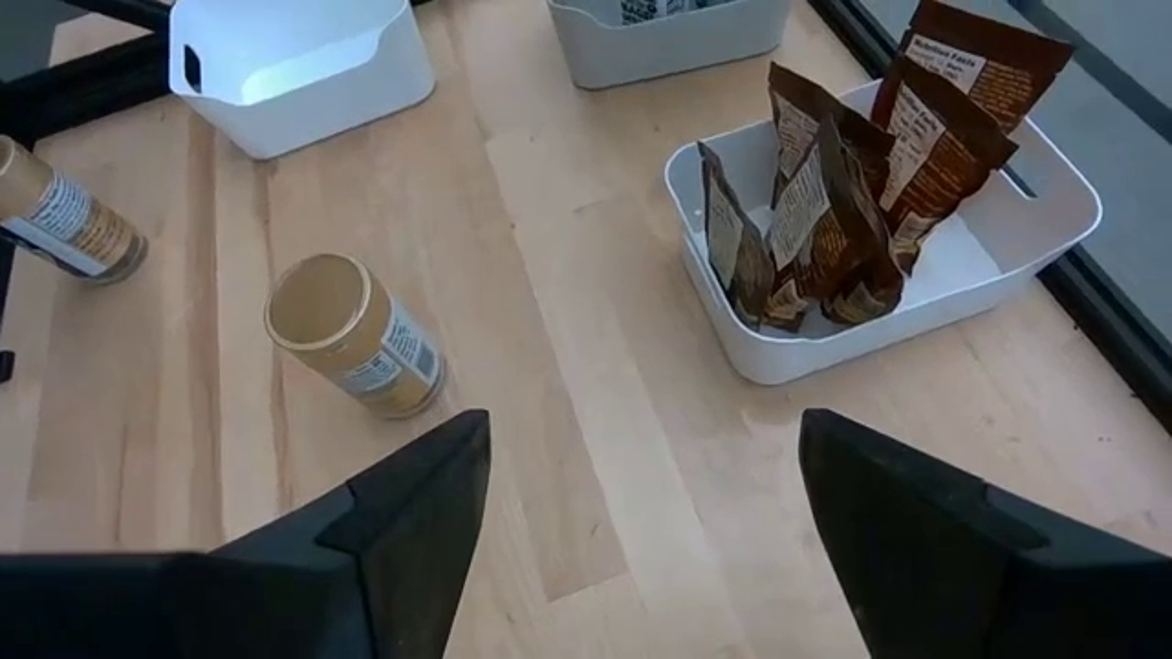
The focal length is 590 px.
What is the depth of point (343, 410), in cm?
39.4
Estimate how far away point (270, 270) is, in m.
0.460
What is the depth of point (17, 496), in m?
0.402
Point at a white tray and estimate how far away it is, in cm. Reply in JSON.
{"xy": [619, 54], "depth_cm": 45.0}
